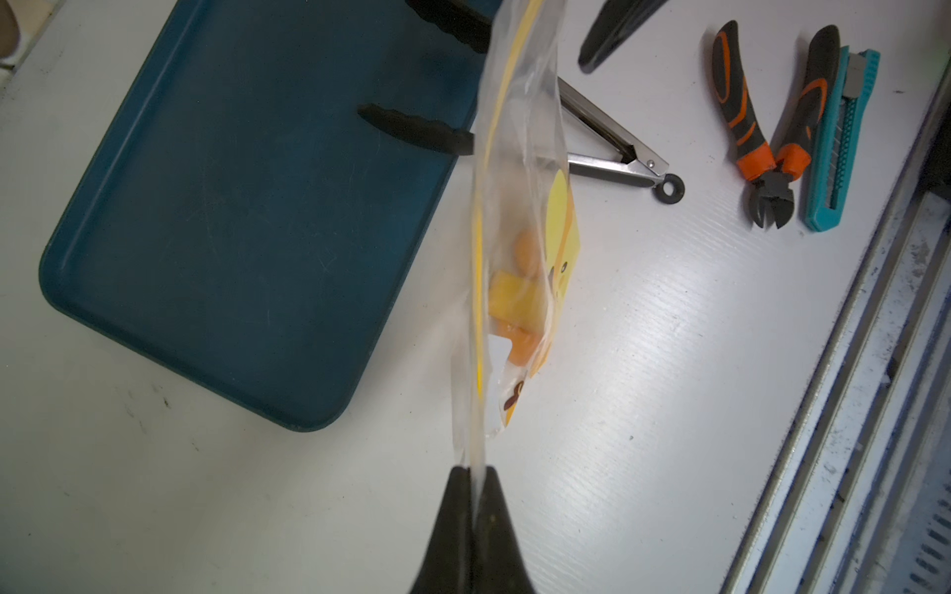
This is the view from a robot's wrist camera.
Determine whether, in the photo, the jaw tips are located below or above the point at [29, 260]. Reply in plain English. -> The jaw tips appear below the point at [29, 260] in the photo.
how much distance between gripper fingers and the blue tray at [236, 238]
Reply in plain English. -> Straight-line range from the fingertips to the blue tray: 27 cm.
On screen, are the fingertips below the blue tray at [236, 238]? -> Yes.
